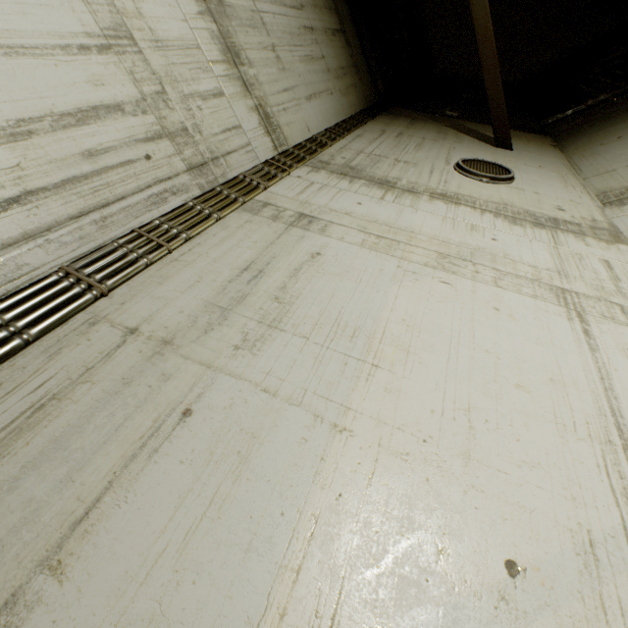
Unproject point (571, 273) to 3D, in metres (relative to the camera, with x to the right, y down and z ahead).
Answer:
(2.22, -0.35, 2.71)

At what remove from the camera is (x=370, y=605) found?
3.31 feet

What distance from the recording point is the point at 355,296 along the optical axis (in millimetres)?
2162

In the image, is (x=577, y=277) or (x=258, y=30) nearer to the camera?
(x=577, y=277)

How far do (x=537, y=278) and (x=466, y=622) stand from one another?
96.4 inches

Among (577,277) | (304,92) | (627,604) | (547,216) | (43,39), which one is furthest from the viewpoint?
(304,92)

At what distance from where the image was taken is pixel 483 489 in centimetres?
131

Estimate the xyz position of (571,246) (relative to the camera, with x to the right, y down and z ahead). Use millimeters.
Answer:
(2536, -662, 3092)

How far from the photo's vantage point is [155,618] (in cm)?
94

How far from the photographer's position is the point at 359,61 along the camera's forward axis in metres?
7.20

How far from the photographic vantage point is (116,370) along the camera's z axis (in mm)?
1543

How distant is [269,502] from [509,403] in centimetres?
130

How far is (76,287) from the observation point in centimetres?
183

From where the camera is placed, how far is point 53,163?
6.63 feet

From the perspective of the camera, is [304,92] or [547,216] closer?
[547,216]

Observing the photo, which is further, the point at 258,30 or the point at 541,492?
the point at 258,30

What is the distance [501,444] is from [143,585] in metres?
1.52

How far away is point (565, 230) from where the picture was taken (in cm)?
338

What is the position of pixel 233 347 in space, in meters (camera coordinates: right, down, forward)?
(-0.44, 0.19, 1.72)

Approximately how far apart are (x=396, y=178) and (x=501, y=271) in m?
2.05

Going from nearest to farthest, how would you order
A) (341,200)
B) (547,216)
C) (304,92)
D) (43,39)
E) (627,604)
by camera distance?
(627,604) < (43,39) < (341,200) < (547,216) < (304,92)

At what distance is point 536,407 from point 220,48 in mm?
4444

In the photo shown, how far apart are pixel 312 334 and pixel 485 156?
527 centimetres
